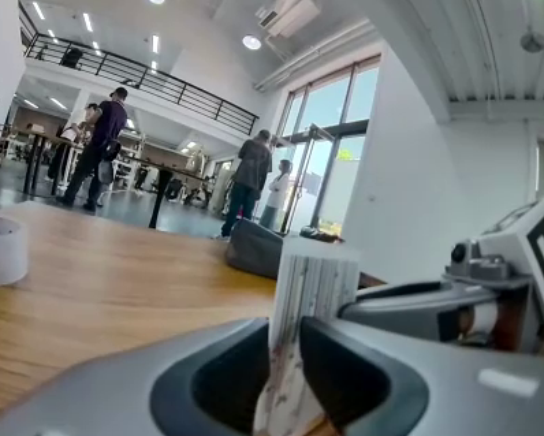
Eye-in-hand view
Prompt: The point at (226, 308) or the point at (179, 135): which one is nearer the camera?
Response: the point at (226, 308)

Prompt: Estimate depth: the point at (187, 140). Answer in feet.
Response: 19.2 ft

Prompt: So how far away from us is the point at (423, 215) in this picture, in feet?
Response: 7.0 ft

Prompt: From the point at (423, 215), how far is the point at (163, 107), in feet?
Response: 19.8 ft

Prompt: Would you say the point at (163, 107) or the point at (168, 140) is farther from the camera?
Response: the point at (168, 140)

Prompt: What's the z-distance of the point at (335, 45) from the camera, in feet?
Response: 11.7 ft

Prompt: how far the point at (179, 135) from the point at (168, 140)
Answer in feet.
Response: 1.6 ft

